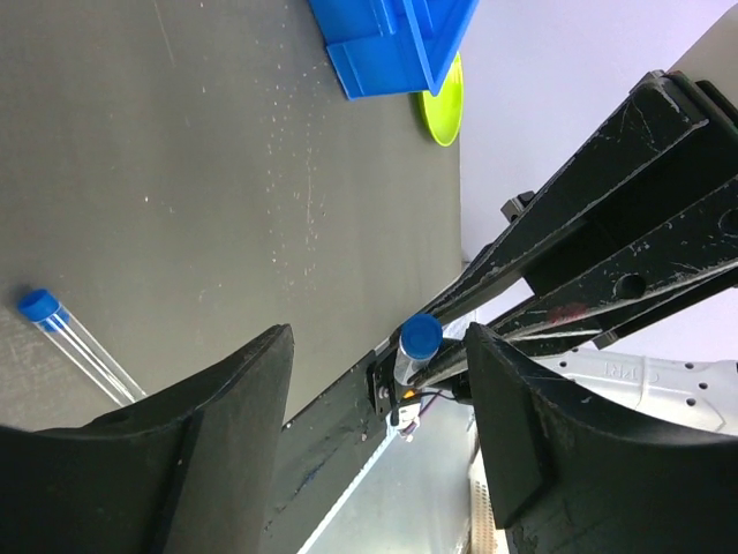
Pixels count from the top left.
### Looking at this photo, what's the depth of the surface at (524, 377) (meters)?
The surface at (524, 377) sits about 0.095 metres away.

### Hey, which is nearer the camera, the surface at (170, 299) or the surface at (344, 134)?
The nearer one is the surface at (170, 299).

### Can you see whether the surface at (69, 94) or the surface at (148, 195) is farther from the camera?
the surface at (148, 195)

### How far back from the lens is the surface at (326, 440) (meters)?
0.417 metres.

